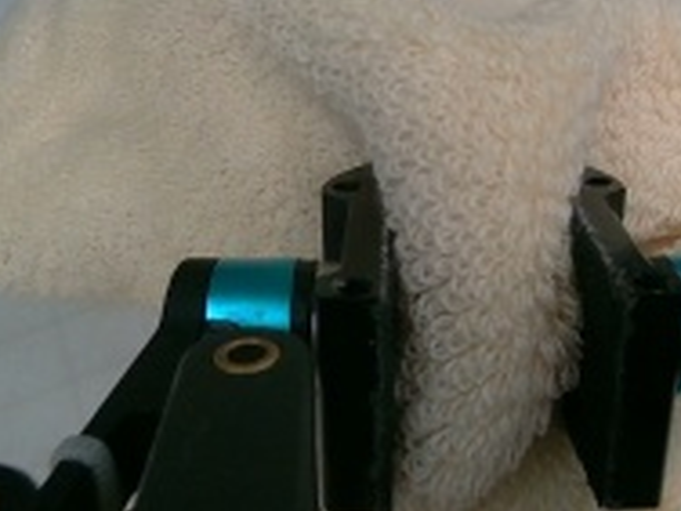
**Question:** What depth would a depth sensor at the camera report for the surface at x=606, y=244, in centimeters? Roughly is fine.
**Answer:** 9

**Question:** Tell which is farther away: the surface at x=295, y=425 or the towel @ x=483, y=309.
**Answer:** towel @ x=483, y=309

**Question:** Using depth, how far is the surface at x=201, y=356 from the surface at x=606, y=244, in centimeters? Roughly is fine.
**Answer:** 5

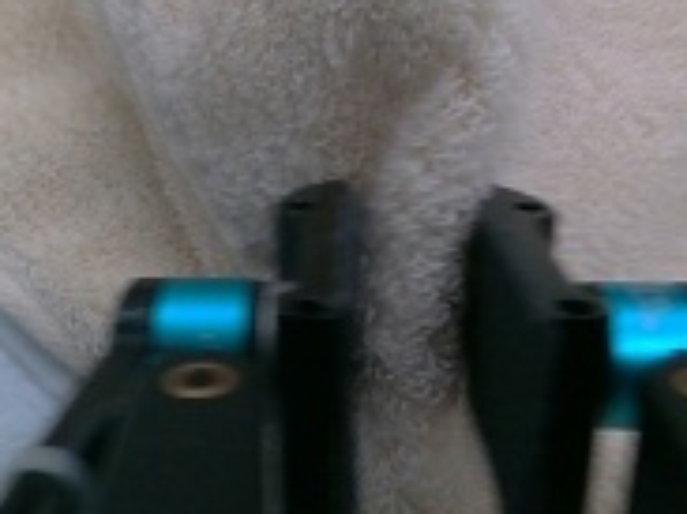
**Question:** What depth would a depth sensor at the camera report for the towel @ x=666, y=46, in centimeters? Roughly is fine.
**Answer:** 15

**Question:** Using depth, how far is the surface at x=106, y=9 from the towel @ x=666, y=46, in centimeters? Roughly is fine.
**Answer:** 10

